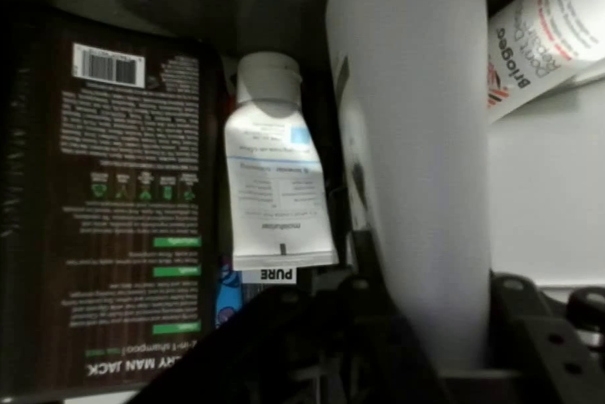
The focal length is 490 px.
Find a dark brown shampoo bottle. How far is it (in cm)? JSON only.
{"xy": [103, 227], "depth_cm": 17.3}
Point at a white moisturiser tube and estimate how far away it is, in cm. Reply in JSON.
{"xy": [278, 187], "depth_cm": 20.9}
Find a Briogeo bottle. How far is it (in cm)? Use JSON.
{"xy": [561, 41], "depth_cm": 15.2}
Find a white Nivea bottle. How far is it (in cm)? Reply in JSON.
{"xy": [420, 141], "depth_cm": 12.1}
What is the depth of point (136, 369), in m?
0.173
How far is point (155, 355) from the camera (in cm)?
17.6
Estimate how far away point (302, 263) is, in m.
0.204
